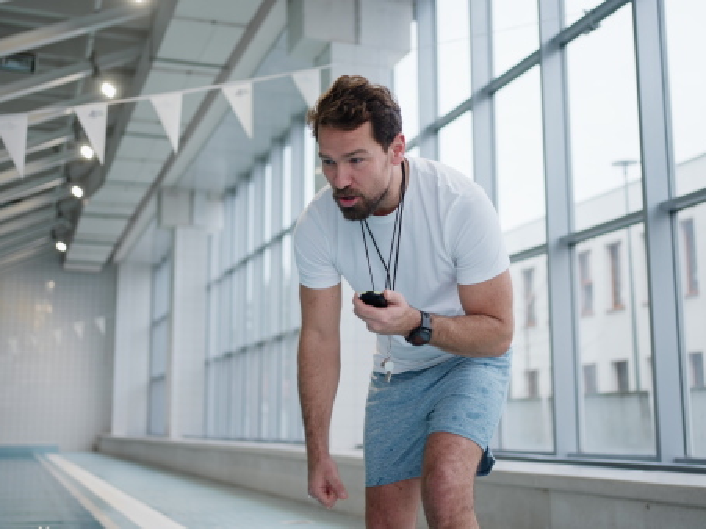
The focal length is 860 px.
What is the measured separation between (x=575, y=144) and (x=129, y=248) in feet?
47.7

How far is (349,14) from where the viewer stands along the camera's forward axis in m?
7.30

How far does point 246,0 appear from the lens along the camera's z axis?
7354 mm

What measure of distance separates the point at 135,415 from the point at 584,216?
16371 mm

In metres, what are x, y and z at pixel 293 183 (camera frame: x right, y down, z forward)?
(-0.78, -1.06, 11.27)

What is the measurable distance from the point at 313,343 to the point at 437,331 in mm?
440

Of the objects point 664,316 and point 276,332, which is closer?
point 664,316

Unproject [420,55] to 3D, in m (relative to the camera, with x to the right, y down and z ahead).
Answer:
(0.61, -1.88, 7.72)

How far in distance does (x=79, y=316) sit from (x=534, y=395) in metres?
15.9

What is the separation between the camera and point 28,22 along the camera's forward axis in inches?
359

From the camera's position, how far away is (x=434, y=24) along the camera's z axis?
747 centimetres

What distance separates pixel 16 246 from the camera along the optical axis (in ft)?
58.8

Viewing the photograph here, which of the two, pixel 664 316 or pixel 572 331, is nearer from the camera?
pixel 664 316

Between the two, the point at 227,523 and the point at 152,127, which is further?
the point at 152,127

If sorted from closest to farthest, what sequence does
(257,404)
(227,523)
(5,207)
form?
(227,523) → (257,404) → (5,207)

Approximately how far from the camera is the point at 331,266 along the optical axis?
6.69 feet

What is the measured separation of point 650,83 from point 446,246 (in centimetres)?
345

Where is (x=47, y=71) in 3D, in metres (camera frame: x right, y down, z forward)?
(-3.58, -2.27, 10.08)

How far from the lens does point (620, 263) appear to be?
5.41m

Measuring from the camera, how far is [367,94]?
5.73ft

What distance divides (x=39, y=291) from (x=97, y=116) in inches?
561

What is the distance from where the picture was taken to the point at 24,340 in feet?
64.8

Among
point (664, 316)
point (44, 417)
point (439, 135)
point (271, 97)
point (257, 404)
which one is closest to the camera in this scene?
point (664, 316)
